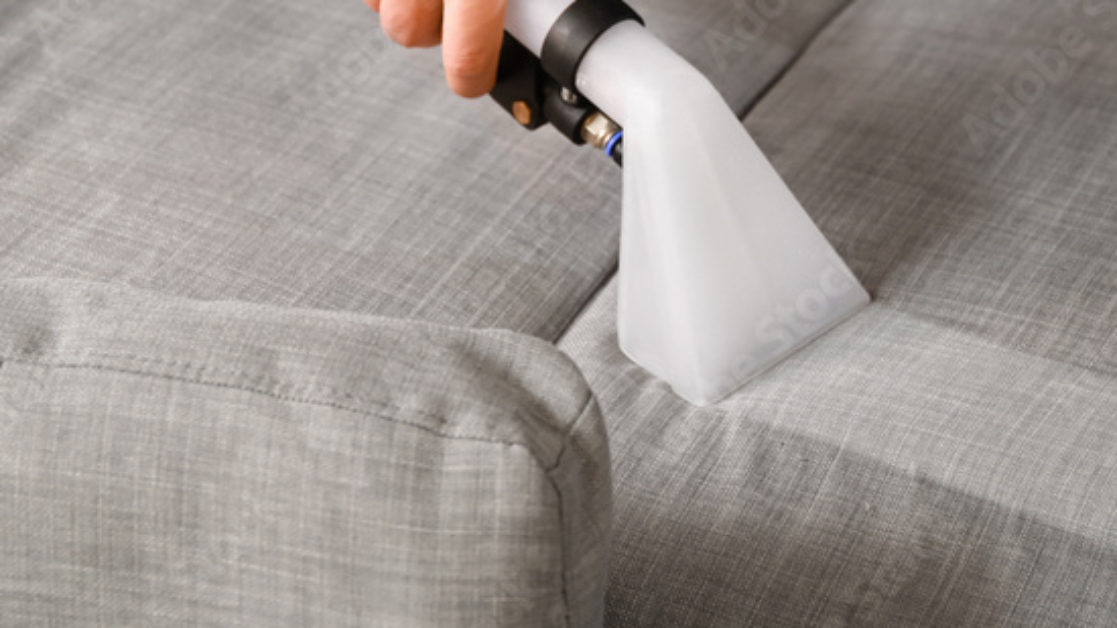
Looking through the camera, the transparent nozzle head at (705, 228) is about 98 centimeters away.
